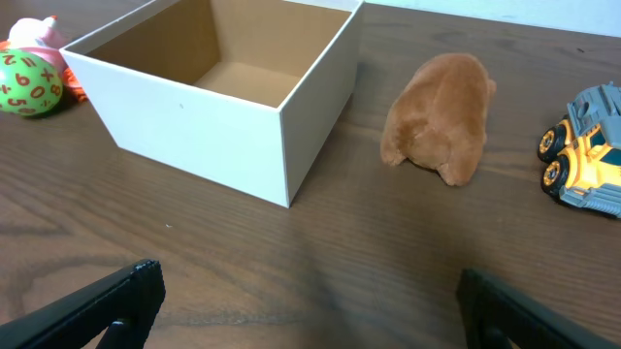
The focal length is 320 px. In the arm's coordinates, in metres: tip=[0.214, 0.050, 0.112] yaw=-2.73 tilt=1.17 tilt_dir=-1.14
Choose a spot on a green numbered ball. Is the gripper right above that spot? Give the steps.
Green numbered ball: at (31, 82)
Where the gripper would land: below the picture
Gap right in the picture: about -0.280 m
Gap up in the picture: about 0.234 m
Picture right, in the arm's axes = (cos(yaw), sin(yaw)) = (cos(-2.73), sin(-2.73)) = (-0.916, -0.400)
Picture up, in the arm's axes = (-sin(yaw), cos(yaw)) = (0.400, -0.916)
Move = gap right * picture right + gap up * picture up = -0.280 * (-0.916, -0.400) + 0.234 * (0.400, -0.916) = (0.350, -0.102) m
New position = tip + move = (0.214, 0.050) + (0.350, -0.102) = (0.564, -0.052) m
Length of the move = sqrt(0.350^2 + (-0.102)^2) = 0.365 m
Lined up (within 0.02 m)? 0.365 >= 0.02, so no
